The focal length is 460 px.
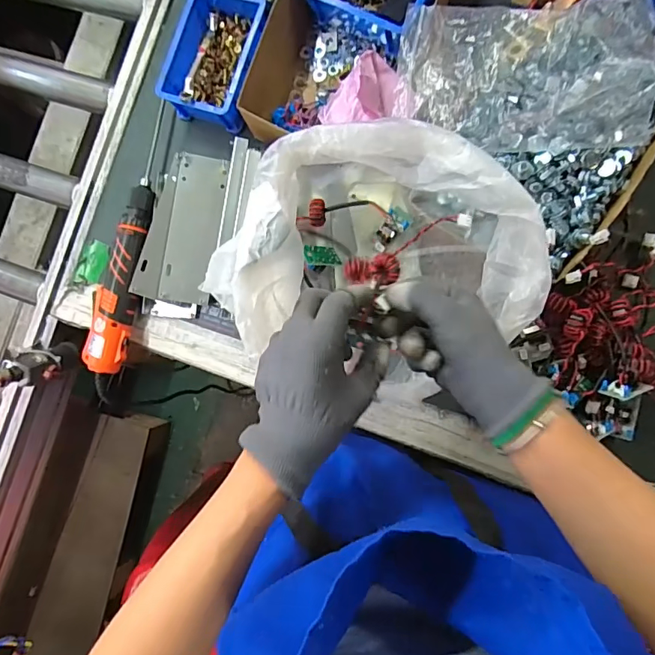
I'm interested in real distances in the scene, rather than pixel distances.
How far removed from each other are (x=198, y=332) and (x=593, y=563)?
456 mm

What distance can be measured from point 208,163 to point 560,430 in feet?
1.586

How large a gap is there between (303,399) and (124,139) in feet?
1.615

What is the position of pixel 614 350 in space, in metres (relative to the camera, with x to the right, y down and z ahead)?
(0.286, 0.023, 0.461)

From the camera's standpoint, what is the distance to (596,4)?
0.430 m

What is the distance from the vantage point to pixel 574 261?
1.510ft

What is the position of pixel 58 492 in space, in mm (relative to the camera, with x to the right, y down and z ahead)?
(-741, 454, 1274)

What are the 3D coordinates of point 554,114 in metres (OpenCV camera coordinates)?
(0.226, -0.213, 0.463)

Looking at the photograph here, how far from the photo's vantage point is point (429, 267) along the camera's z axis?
500mm

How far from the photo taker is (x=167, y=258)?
563 millimetres

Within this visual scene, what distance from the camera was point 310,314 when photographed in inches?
13.17

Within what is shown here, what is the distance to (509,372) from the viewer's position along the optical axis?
0.335 m

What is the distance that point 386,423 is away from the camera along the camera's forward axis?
53.4cm

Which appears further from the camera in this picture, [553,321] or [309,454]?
[553,321]

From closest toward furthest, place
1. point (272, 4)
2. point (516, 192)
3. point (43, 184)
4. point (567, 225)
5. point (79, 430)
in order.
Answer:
point (516, 192) < point (567, 225) < point (272, 4) < point (43, 184) < point (79, 430)

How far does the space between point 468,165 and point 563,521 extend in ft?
0.910

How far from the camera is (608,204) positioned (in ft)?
1.555

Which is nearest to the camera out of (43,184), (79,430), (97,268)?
(97,268)

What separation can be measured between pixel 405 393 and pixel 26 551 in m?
1.315

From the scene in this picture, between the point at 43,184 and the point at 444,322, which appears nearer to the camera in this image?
the point at 444,322

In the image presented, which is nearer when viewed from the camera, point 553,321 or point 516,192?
point 516,192

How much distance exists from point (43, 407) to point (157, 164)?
379 millimetres

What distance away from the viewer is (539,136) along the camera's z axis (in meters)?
0.464
